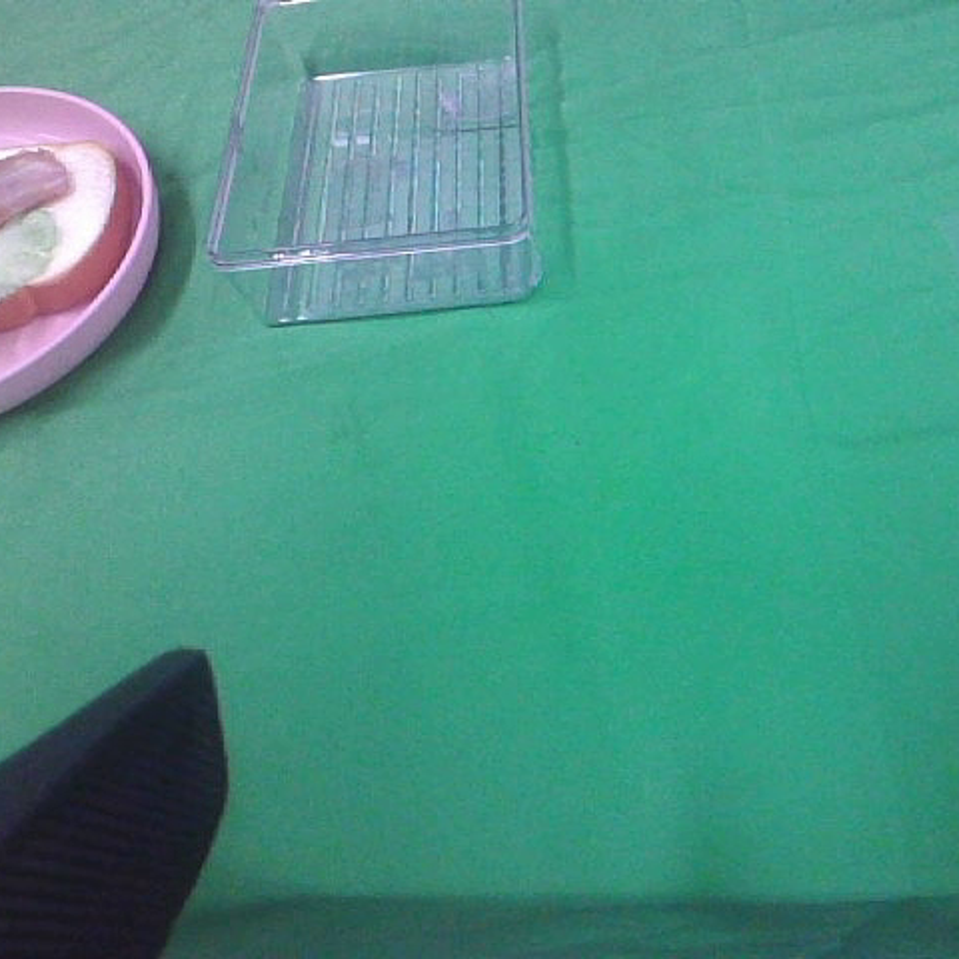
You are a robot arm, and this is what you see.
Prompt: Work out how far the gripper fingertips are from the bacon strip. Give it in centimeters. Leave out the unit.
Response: 44.1

